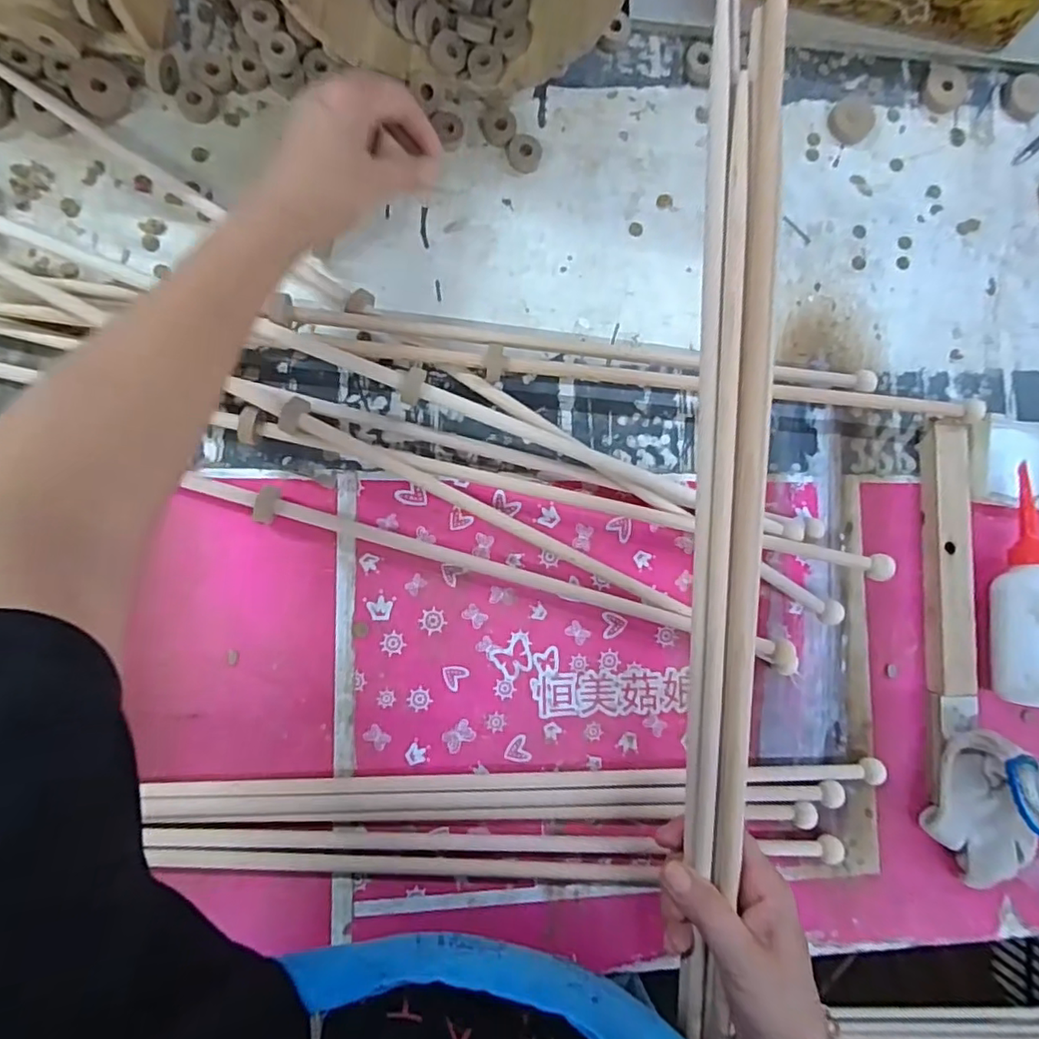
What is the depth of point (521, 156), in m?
0.460
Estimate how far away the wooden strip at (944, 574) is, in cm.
47.9
